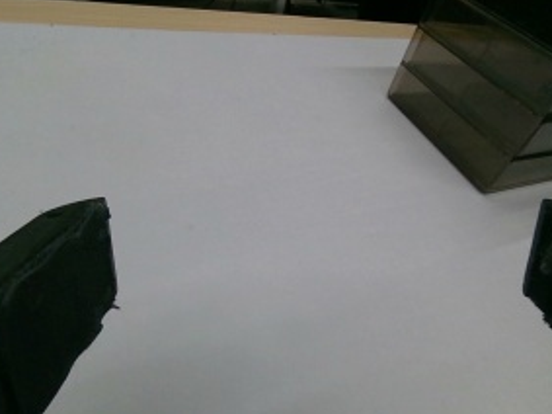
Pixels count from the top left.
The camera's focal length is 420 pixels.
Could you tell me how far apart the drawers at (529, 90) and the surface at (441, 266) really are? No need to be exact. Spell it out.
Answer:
thirteen centimetres
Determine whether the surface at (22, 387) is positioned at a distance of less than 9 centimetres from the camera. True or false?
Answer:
true
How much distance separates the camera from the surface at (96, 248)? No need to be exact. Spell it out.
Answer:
eight centimetres
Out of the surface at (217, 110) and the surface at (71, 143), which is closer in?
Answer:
the surface at (71, 143)
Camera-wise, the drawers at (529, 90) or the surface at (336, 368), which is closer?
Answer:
the surface at (336, 368)
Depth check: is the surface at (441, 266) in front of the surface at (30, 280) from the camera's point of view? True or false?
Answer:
false
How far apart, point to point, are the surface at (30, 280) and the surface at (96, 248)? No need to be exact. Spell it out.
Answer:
two centimetres
